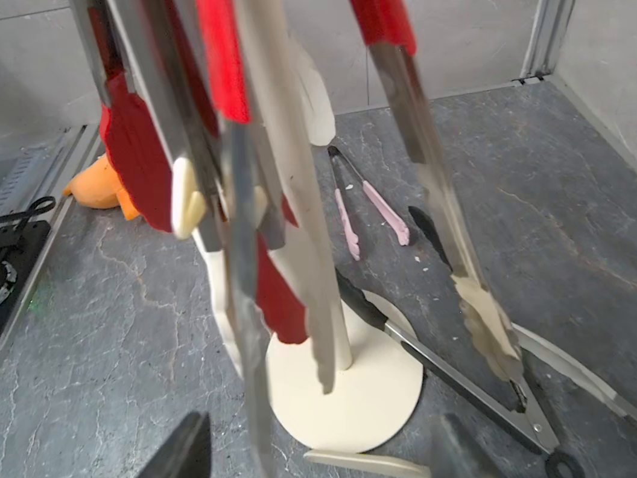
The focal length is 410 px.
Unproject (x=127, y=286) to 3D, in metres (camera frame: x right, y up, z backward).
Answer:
(-0.211, -0.046, -0.459)

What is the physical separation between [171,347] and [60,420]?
4.10 inches

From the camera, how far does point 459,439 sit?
8.8 cm

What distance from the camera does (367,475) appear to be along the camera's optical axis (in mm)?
319

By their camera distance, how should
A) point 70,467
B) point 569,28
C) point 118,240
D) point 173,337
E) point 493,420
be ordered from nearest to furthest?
point 493,420
point 70,467
point 173,337
point 118,240
point 569,28

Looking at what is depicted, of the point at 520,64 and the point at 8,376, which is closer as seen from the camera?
the point at 8,376

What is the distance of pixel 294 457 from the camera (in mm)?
332

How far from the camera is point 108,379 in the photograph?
1.303ft

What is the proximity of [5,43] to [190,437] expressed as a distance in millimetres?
726

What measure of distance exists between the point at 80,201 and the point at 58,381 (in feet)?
0.731

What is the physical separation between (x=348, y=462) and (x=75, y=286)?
0.350 m

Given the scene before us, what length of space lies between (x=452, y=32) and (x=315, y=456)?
572 millimetres

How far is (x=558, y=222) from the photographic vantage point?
426 millimetres

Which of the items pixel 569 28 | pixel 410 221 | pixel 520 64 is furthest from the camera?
pixel 520 64

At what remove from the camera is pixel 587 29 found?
1.733 feet

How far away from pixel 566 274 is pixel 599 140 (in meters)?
0.209

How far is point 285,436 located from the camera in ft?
1.125

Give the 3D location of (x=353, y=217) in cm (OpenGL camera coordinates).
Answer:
(4.0, 2.5, -47.2)

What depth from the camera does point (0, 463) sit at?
366mm

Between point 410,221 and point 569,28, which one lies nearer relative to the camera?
point 410,221

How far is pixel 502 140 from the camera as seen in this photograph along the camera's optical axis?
0.513m

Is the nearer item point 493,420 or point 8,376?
point 493,420

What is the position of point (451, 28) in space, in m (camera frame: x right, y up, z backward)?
(0.207, 0.306, -0.597)
